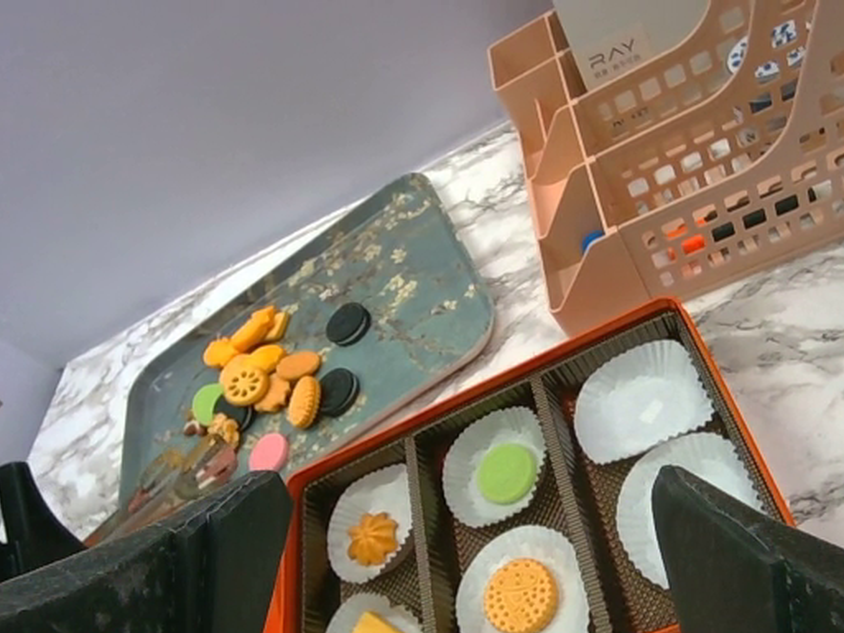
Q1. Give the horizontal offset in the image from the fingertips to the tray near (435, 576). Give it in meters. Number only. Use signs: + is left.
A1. 0.028

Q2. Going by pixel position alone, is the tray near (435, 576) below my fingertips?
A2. yes

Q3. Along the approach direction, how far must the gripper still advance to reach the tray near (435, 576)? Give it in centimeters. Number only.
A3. 9.7

